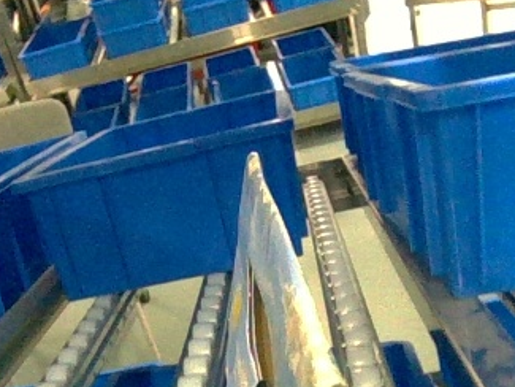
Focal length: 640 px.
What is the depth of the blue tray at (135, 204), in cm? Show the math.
Real span ≈ 31.5 cm
Edge pixels: (39, 224), (297, 173)
Span in the image = sqrt((297 - 39)^2 + (224 - 173)^2) = 263 px
Distance = focal length * real span / span in the image = 640 * 31.5 / 263 = 76.7 cm
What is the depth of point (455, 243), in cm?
49.3
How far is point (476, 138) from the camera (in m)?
0.459
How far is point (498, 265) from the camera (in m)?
0.497
